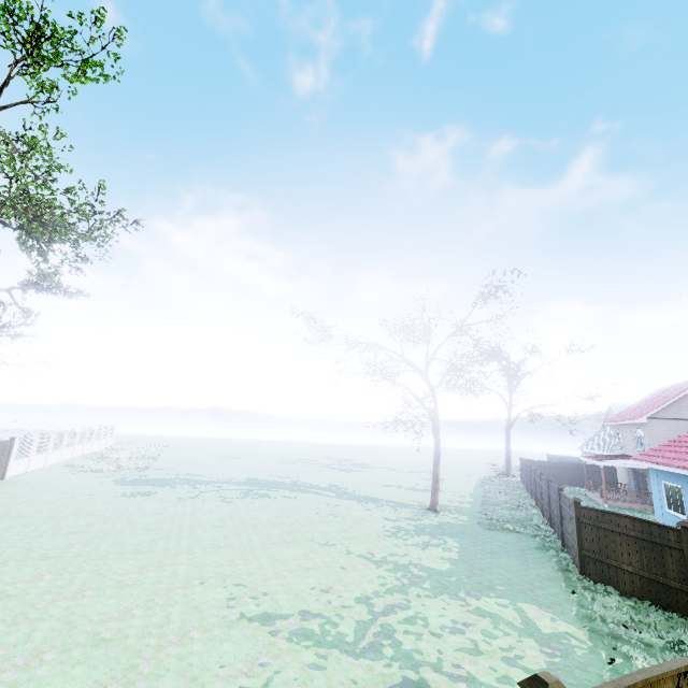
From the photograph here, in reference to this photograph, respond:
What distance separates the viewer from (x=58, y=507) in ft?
52.6

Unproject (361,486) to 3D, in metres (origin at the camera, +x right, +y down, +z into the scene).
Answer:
(1.47, 11.79, 28.48)

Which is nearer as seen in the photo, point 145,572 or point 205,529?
point 145,572

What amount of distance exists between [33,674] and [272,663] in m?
4.10

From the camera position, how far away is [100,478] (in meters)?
24.1

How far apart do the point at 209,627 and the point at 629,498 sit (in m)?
29.6

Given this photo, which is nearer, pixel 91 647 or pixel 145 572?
pixel 91 647

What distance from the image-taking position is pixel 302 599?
913cm

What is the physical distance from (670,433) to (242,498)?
2953 cm

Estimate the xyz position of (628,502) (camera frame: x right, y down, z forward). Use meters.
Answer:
(20.55, 11.46, 24.86)

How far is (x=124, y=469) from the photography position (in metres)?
29.0

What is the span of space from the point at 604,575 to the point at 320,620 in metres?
9.35

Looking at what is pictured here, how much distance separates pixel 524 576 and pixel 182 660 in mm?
10534

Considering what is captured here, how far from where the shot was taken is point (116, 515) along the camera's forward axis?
608 inches

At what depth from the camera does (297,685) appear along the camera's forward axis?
613 centimetres

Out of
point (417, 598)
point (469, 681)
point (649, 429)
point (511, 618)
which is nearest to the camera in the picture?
point (469, 681)

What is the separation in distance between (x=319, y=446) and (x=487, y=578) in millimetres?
66252

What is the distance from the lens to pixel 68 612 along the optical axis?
7.89 m

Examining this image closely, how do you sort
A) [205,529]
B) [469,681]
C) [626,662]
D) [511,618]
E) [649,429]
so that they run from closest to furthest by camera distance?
[469,681] < [626,662] < [511,618] < [205,529] < [649,429]

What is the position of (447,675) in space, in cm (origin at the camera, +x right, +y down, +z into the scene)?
(200, 638, 662)

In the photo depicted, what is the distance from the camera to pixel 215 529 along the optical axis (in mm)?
14375

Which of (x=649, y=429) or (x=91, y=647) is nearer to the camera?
(x=91, y=647)

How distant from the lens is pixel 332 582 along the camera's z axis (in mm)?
10242
